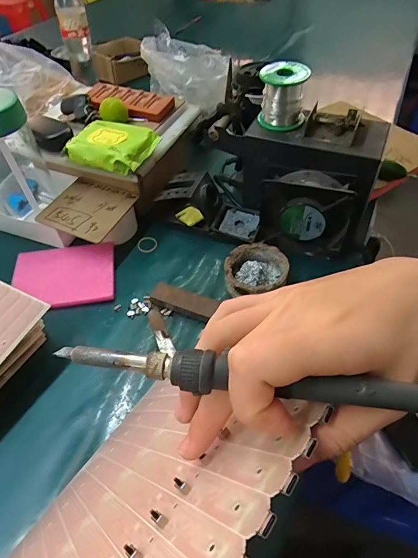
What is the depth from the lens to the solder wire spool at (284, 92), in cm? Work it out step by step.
Opposite edges: (283, 60), (283, 132)
Actual size across the line of sight ≈ 9.8 cm
Size in pixels = 132 − 60 = 72 px
Focal length ≈ 370 px
Depth = focal length × actual size / size in pixels = 370 × 9.8 / 72 = 50.4 cm
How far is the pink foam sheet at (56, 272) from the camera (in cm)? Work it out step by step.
Opposite edges: (11, 283), (114, 271)
Actual size across the line of sight ≈ 14.8 cm
Size in pixels = √((114 − 11)² + (283 − 271)²) = 104 px
Depth = focal length × actual size / size in pixels = 370 × 14.8 / 104 = 52.7 cm
